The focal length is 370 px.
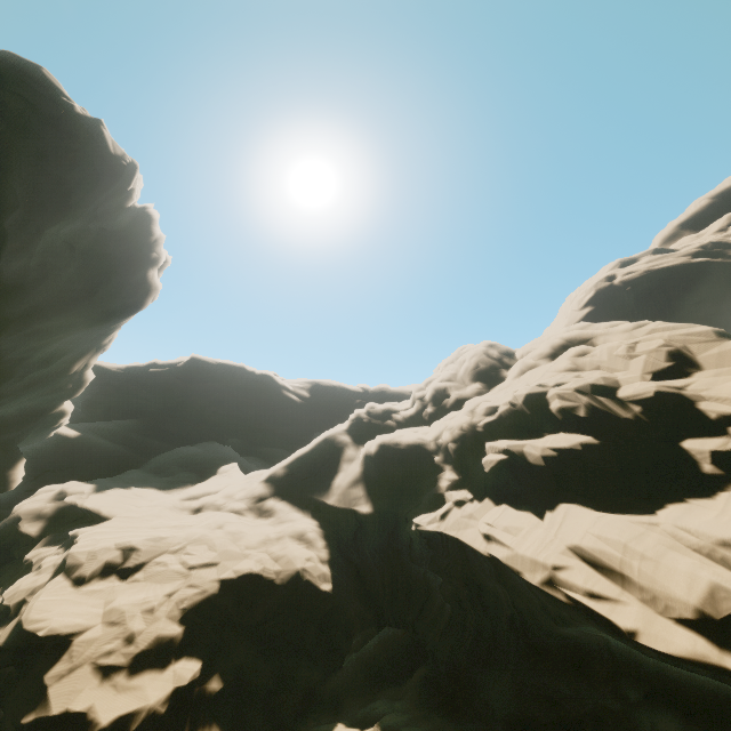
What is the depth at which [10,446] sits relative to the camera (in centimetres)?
2300

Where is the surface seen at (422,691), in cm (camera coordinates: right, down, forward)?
(250, 1440, 1614)

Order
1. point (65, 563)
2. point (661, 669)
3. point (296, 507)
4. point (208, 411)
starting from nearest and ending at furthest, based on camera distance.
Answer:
point (661, 669) < point (65, 563) < point (296, 507) < point (208, 411)

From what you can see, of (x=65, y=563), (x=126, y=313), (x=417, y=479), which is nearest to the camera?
(x=65, y=563)

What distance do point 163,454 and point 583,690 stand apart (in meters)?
36.6

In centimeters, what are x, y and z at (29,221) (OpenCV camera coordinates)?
(-1327, -570, 1442)

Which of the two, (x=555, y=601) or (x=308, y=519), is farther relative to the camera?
(x=308, y=519)

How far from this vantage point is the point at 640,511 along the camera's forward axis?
38.9ft

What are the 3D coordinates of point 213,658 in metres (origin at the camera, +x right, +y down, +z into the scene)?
(-6.54, 12.57, 15.68)

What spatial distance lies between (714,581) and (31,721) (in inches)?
795

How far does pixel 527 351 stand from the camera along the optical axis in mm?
27953

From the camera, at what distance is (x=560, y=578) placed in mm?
11094

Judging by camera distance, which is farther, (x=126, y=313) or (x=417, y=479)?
(x=417, y=479)

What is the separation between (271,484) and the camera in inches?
1107

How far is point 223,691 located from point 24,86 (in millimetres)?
25843

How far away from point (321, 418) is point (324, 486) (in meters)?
28.0

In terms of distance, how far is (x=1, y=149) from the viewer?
1243 centimetres

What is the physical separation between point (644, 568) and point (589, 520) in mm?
2549

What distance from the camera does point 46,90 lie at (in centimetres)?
1577

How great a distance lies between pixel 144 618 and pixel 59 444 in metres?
24.5

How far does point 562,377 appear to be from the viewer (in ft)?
63.1

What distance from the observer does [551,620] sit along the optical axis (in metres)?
12.9

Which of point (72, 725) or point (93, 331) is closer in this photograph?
point (72, 725)
